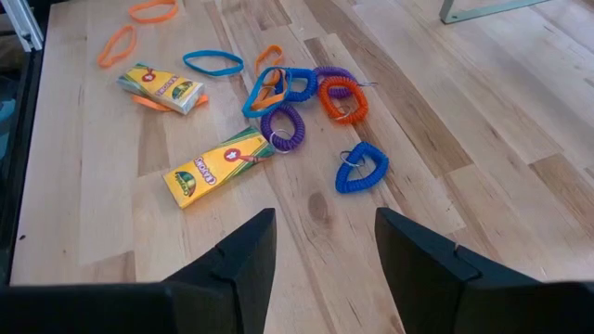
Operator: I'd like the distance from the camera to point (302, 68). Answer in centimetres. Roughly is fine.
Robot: It's roughly 35cm from the lens.
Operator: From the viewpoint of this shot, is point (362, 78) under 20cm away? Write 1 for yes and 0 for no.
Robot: 0
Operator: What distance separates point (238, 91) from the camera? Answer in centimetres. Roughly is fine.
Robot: Depth: 34cm.
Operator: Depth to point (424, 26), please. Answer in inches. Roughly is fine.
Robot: 15in from the camera.
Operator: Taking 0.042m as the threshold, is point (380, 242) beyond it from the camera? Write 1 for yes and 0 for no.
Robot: 1
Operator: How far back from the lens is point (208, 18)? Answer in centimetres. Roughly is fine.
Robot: Estimated at 41cm.
